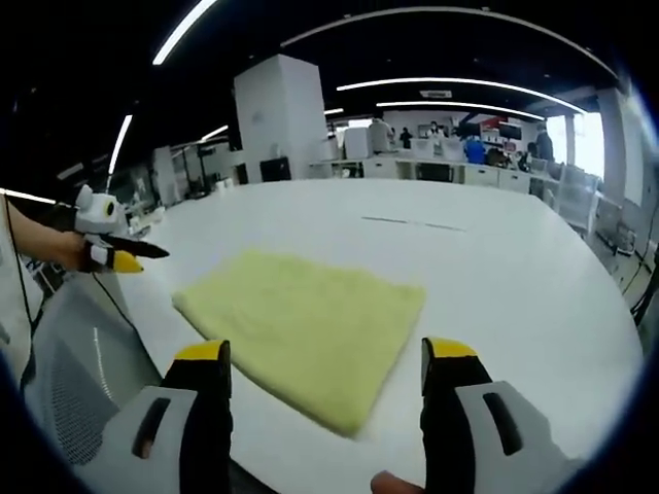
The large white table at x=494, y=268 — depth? 30.4cm.
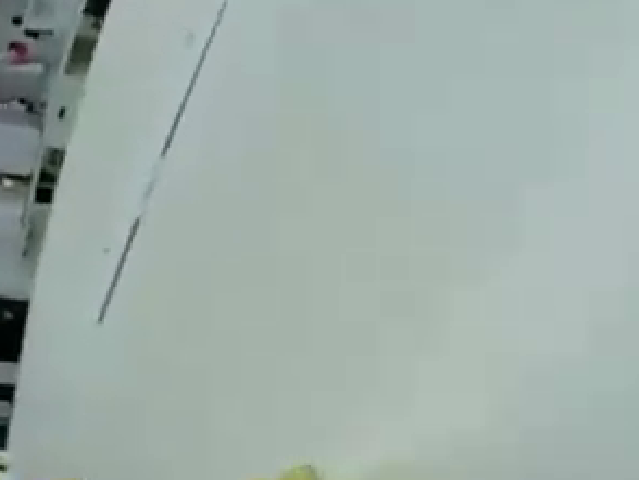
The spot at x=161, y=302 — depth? 26.0cm.
